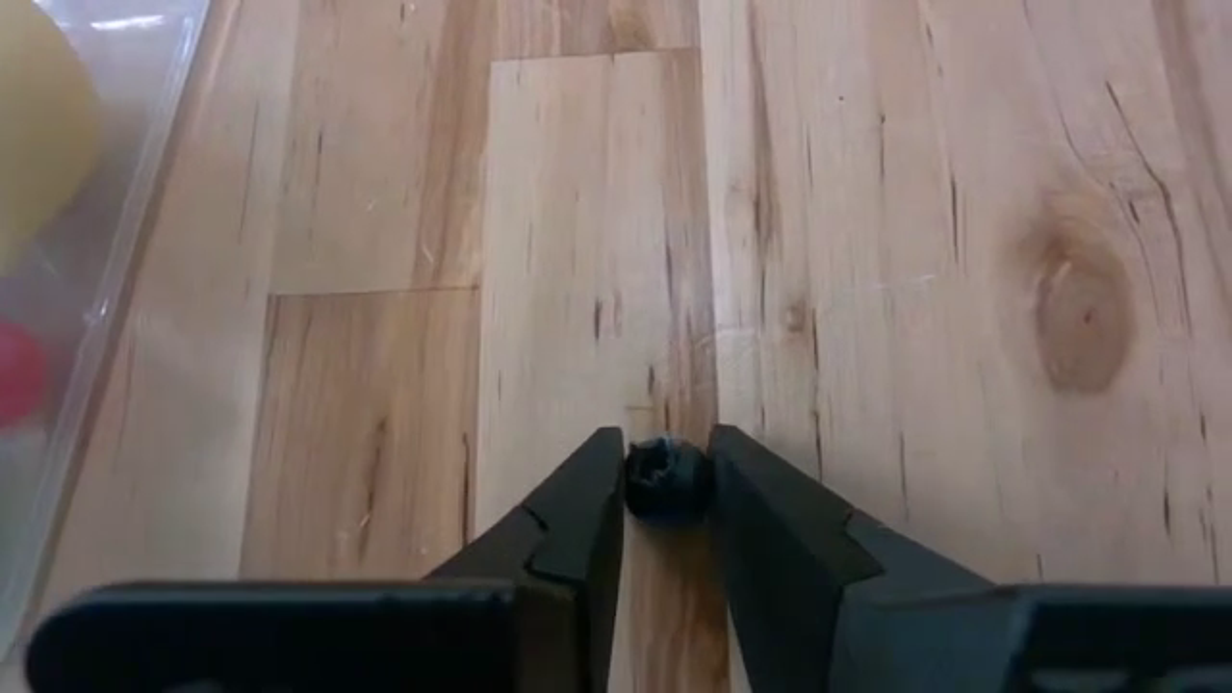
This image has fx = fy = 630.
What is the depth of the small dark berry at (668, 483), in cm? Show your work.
Physical span ≈ 1.4 cm
Edges: (668, 437), (668, 524)
Apparent span = 524 - 437 = 87 px
Depth = focal length · physical span / apparent span = 630 · 1.4 / 87 = 10.1 cm
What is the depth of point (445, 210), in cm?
11.9
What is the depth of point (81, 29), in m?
0.133
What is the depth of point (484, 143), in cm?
12.0
